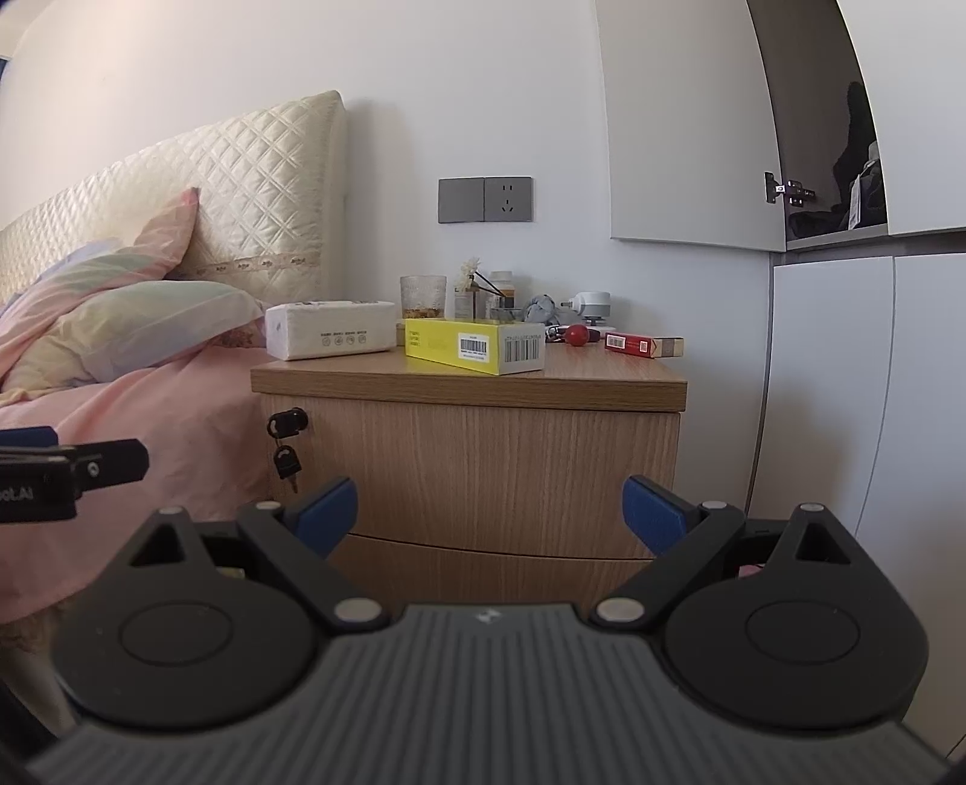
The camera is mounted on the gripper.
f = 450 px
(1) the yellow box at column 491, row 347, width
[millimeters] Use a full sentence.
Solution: The width of the yellow box at column 491, row 347 is 40 mm.
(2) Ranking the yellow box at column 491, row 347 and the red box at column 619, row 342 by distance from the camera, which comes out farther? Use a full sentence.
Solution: In this photo, of the yellow box at column 491, row 347 and the red box at column 619, row 342, the more distant one is the red box.
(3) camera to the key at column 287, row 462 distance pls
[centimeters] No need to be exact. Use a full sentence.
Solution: Looking through the camera, the key at column 287, row 462 is about 39 cm away.
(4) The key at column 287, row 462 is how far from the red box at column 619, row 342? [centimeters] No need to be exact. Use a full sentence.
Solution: distance from the red box at column 619, row 342 to the key at column 287, row 462 is roughly 38 cm
